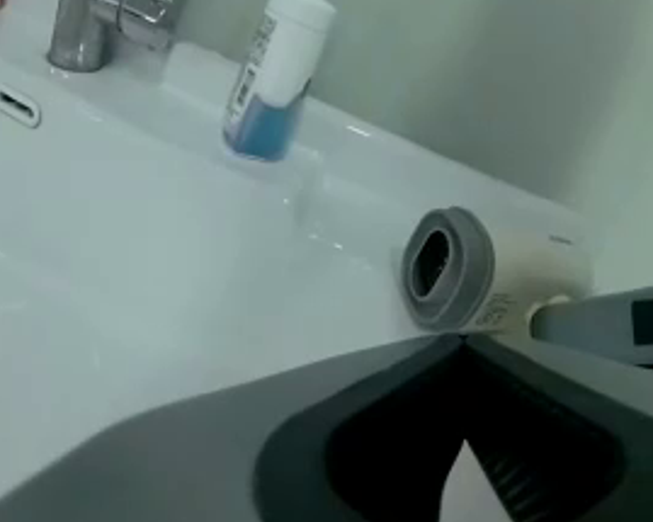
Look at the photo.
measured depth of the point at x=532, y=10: 12.5 inches
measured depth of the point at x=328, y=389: 3.4 inches
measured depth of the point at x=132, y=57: 11.8 inches
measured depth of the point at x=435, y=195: 13.5 inches
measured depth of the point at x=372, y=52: 15.3 inches
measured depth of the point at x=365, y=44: 15.2 inches
